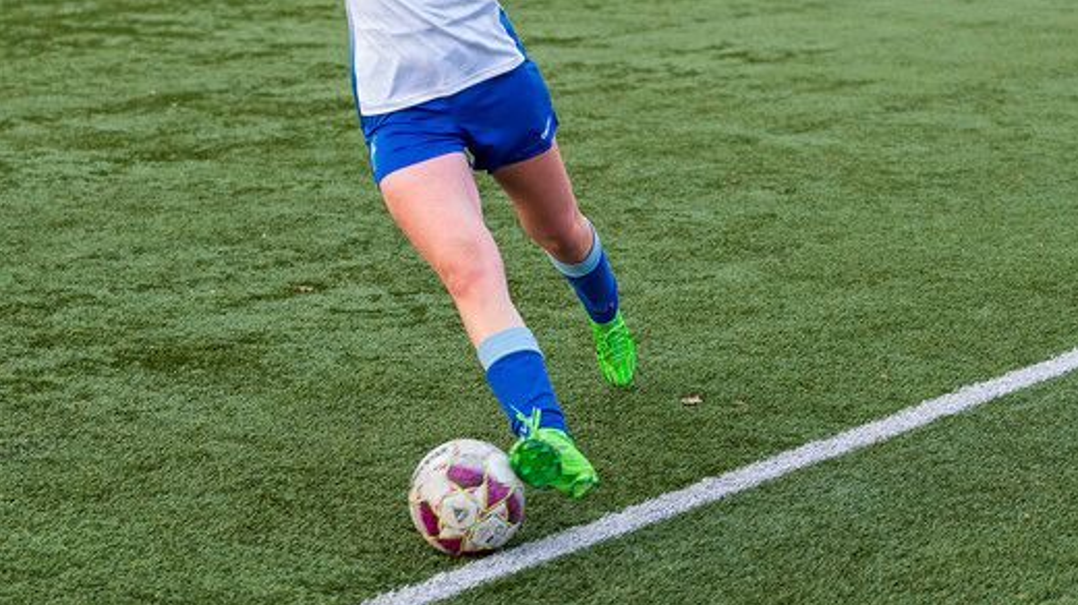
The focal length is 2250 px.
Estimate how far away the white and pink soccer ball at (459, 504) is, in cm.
478.5
